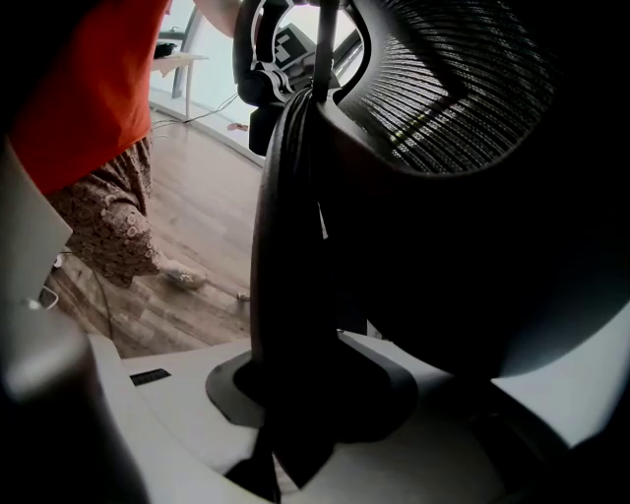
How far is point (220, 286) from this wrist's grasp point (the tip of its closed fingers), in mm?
882

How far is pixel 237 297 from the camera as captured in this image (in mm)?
811

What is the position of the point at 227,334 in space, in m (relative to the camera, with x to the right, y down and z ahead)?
(-0.495, 0.456, 0.696)

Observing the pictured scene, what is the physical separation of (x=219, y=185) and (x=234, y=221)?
36.1 centimetres

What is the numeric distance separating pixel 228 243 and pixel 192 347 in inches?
25.79

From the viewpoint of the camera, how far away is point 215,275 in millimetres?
780

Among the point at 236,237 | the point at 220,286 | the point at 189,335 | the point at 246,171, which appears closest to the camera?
the point at 189,335

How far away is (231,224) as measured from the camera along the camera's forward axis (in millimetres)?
957

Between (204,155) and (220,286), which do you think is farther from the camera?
(204,155)

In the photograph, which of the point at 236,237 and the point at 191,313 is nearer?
the point at 191,313

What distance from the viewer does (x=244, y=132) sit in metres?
1.249

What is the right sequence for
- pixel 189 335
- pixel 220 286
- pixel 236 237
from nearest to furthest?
pixel 189 335, pixel 220 286, pixel 236 237

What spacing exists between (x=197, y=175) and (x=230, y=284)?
2.961 ft

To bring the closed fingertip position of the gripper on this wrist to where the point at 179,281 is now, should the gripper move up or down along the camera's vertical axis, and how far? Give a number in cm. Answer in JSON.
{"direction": "down", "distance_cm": 10.5}

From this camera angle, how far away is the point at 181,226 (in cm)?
74.0

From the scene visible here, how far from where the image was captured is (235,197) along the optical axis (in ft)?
3.452

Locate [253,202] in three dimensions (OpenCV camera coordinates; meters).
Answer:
(-0.520, -0.414, 1.135)

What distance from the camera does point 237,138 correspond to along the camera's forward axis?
118.4 cm

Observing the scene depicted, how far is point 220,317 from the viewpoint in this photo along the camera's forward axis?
70.8 cm

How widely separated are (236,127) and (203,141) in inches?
15.92

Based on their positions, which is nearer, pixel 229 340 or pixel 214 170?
pixel 229 340

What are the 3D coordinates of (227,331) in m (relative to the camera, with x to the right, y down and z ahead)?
(-0.496, 0.440, 0.703)

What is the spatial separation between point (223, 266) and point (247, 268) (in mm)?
150

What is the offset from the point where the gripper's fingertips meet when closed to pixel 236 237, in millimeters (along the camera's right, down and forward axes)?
(-542, -155, 840)

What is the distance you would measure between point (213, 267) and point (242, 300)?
0.270 metres

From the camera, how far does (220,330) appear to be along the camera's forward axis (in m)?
0.681
